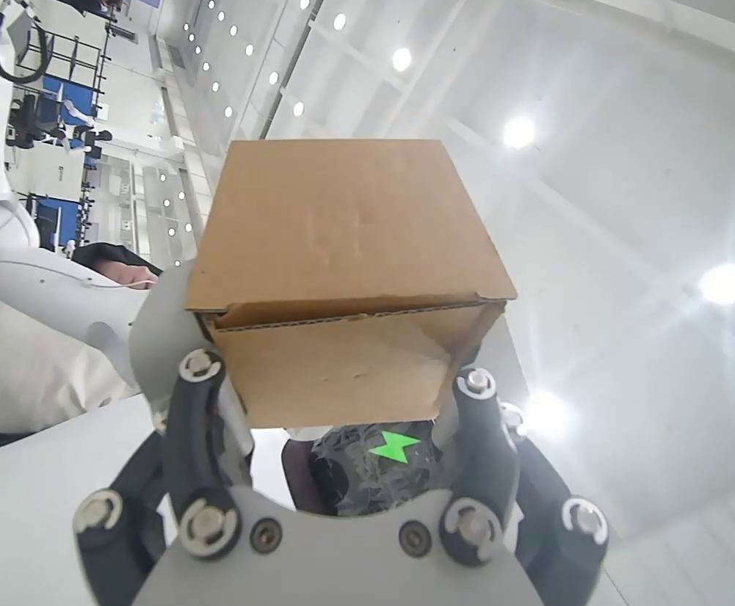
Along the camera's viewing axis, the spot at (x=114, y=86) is 20.0 ft out.
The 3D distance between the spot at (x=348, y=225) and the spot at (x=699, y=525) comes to 19.6 ft.
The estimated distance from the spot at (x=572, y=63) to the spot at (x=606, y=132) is 3.3 ft.
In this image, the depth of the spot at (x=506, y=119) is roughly 16.5 ft.
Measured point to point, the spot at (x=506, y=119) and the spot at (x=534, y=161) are 2.5 ft apart.
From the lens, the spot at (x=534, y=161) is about 16.0 ft away.
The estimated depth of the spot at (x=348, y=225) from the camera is 0.3 ft.
